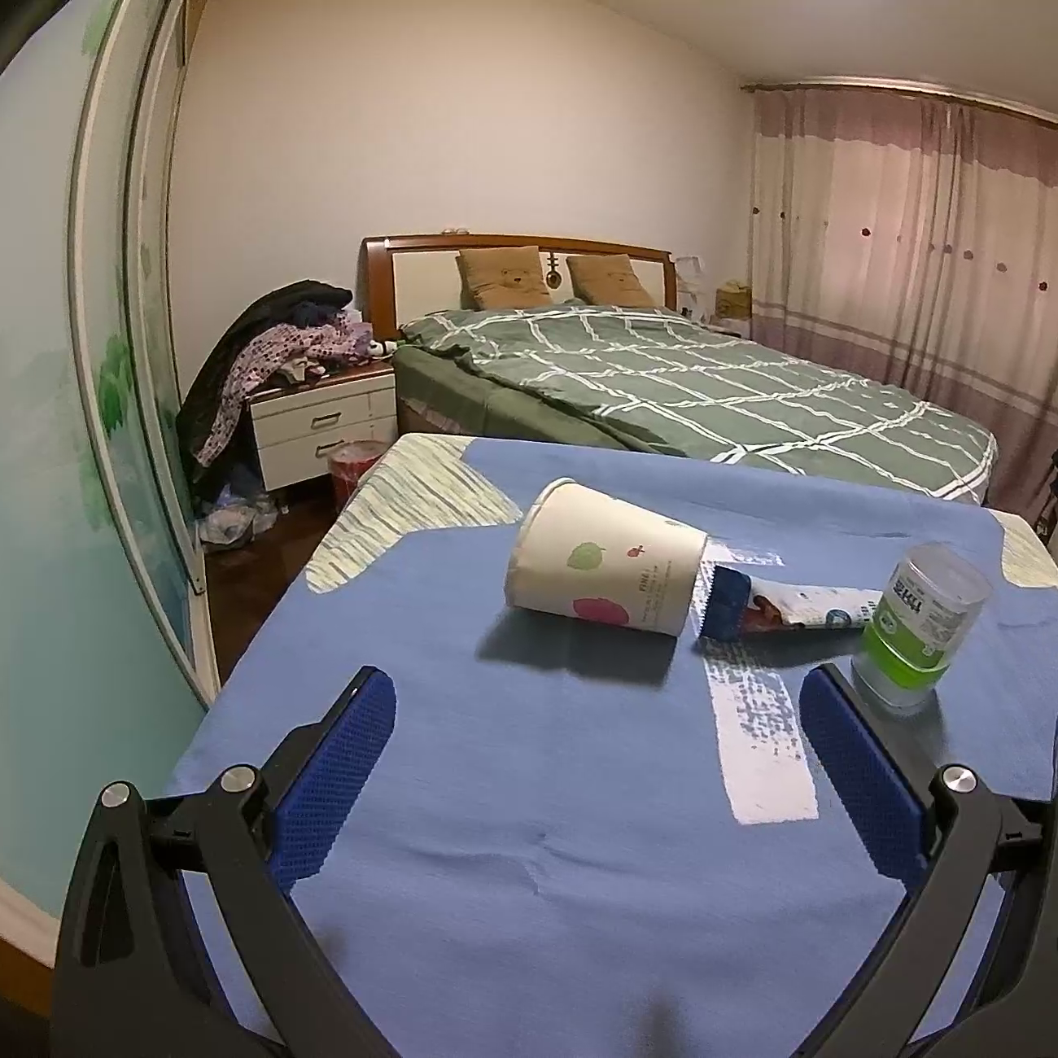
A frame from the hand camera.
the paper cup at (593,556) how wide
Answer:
8.5 centimetres
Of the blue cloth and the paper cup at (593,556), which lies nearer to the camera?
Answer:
the blue cloth
